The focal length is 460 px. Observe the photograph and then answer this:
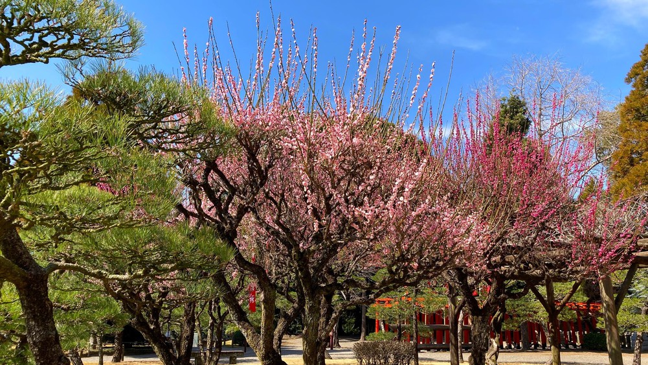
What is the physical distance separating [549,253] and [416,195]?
4.09m

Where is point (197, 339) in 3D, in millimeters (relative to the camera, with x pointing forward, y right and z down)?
(18812, -5166, 6411)

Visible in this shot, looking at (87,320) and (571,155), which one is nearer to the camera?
(87,320)

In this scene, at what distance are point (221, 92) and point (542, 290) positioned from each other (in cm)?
1715

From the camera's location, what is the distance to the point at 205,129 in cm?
473

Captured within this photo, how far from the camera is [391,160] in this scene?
595 cm

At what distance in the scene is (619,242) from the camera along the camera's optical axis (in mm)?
7668

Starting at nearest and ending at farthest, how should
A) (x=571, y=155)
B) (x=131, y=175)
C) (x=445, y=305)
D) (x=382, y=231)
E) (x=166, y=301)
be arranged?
(x=131, y=175) → (x=382, y=231) → (x=166, y=301) → (x=571, y=155) → (x=445, y=305)

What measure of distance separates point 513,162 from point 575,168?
1211 mm

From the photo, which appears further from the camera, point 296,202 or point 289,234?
point 296,202

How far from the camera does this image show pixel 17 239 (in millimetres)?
3977

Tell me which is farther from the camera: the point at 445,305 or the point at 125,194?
the point at 445,305

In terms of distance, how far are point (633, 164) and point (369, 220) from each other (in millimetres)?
14693

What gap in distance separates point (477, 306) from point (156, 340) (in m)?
5.96

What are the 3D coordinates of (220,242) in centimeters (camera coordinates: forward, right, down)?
(464, -104, 61)

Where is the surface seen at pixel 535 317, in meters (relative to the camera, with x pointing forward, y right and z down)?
(17.02, 7.84, 5.01)

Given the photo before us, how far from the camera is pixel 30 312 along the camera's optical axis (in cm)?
390

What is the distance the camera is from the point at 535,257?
332 inches

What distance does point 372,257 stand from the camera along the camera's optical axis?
7.96m

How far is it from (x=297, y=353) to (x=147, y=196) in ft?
59.3

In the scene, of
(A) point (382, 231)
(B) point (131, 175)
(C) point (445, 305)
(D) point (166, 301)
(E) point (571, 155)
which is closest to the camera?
(B) point (131, 175)

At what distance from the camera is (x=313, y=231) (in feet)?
20.7

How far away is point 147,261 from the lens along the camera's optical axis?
173 inches
